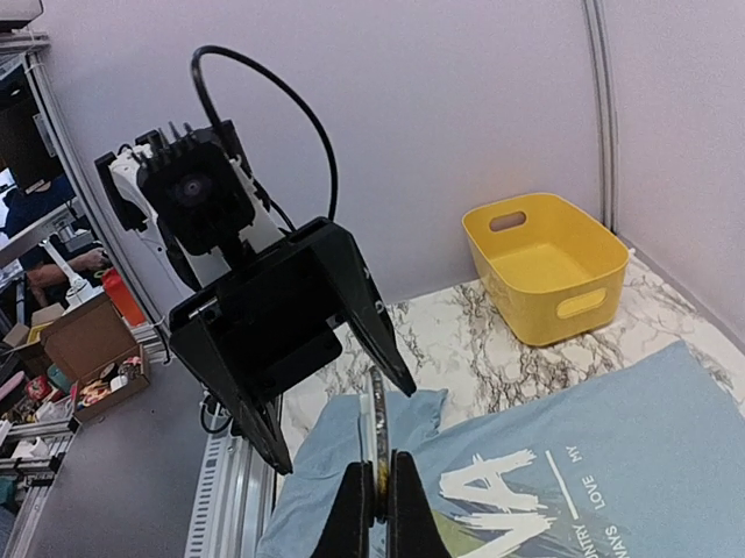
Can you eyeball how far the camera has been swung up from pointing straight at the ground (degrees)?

59°

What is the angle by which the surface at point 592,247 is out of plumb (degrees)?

4°

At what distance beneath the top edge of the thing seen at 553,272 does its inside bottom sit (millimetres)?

110 millimeters

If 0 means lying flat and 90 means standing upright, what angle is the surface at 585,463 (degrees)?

0°

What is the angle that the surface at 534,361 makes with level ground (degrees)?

0°

